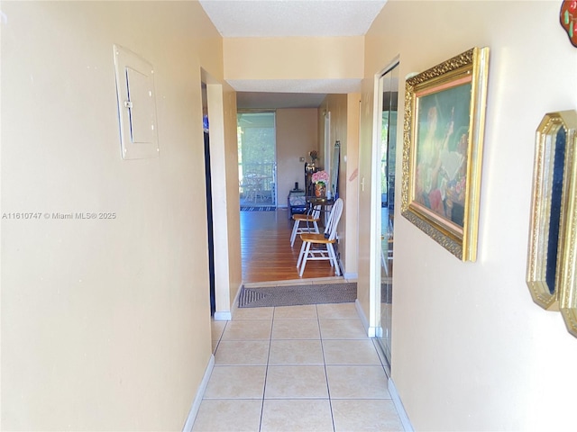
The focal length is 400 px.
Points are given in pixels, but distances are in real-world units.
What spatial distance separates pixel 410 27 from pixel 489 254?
1.18 meters

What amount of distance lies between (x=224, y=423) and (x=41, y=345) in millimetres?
1508

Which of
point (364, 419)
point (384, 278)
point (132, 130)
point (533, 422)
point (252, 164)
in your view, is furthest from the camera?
point (252, 164)

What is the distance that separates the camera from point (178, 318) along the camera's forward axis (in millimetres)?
1841

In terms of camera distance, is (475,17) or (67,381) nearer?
(67,381)

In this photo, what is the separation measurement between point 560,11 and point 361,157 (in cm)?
250

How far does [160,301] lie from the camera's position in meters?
1.58

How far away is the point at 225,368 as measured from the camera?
2.59 meters

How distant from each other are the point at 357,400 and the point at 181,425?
3.19 feet

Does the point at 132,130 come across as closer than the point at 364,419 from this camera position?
Yes

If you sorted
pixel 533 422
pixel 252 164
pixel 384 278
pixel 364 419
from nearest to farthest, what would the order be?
pixel 533 422, pixel 364 419, pixel 384 278, pixel 252 164

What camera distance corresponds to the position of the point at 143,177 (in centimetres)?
139

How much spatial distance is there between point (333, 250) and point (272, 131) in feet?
17.8

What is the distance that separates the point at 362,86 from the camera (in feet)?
10.2

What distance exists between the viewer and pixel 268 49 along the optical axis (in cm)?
292

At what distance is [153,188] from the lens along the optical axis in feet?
4.92

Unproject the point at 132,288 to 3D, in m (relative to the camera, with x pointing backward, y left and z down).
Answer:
(-1.28, 0.51, 0.23)

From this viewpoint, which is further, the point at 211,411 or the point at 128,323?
the point at 211,411

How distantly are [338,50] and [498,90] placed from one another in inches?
83.0

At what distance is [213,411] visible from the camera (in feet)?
7.10

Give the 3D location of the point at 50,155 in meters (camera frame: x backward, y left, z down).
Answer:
(-0.85, 0.51, -0.13)

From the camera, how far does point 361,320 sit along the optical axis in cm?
325

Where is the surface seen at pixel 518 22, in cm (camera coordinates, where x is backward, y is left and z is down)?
(-93, -54, -46)
